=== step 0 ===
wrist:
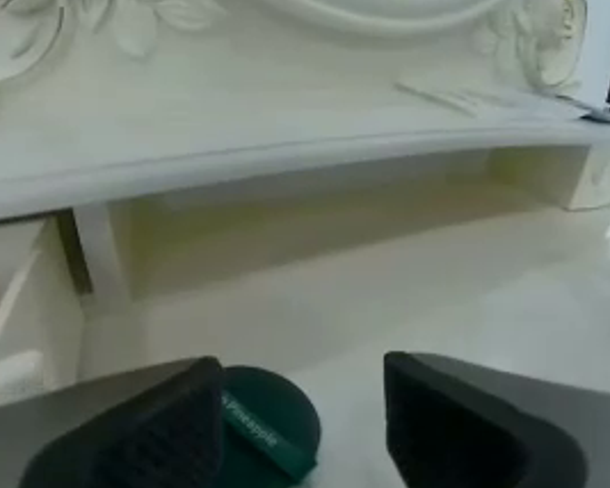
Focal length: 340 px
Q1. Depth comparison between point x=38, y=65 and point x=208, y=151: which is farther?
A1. Point x=38, y=65

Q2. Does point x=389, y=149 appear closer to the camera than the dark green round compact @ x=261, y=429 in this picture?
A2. No

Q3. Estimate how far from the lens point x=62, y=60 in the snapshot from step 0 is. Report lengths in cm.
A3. About 16.5 cm

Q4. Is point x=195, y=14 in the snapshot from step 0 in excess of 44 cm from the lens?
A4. No

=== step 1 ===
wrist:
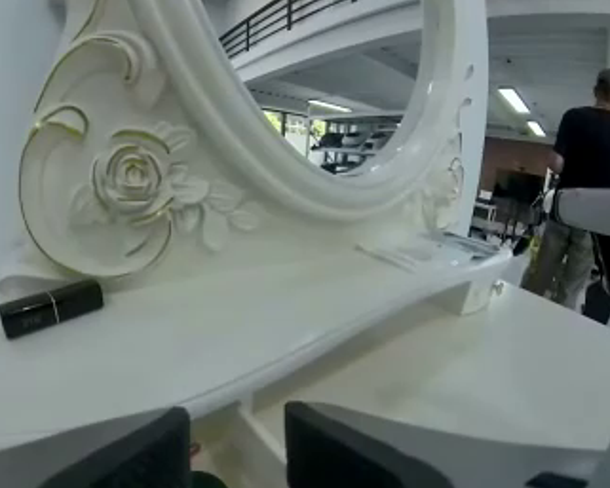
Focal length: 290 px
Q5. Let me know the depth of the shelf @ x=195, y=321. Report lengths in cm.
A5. About 18.7 cm

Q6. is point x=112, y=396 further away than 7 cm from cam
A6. Yes

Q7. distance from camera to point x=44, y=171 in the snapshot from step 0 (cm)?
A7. About 9.7 cm

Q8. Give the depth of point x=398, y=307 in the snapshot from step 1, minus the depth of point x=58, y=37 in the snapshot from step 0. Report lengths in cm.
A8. 11.2 cm

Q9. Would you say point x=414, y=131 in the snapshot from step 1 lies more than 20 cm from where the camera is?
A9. Yes

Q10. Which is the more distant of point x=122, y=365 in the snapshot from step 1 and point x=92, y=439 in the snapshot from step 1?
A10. Point x=122, y=365 in the snapshot from step 1

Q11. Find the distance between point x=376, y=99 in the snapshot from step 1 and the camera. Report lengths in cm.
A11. About 466.0 cm

